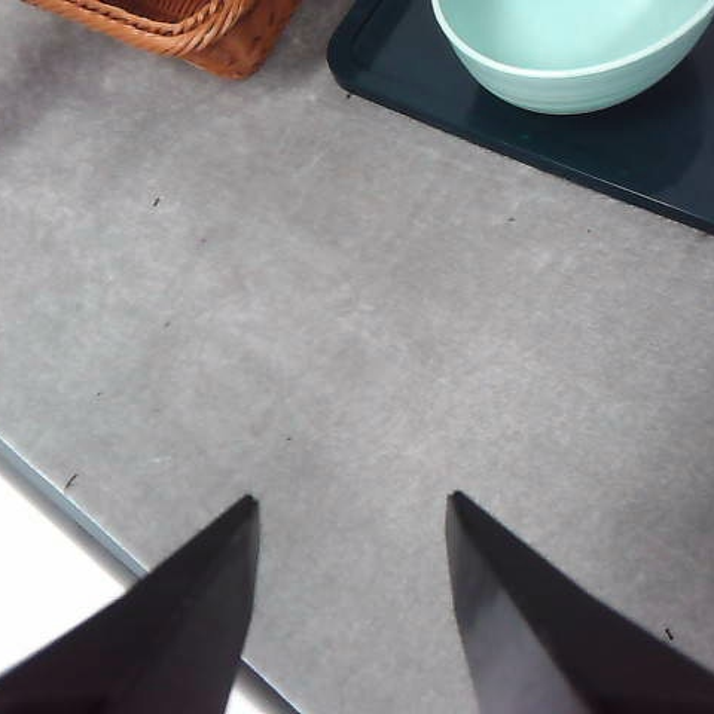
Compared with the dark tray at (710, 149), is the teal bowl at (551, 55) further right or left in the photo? left
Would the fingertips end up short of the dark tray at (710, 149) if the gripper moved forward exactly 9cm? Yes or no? yes
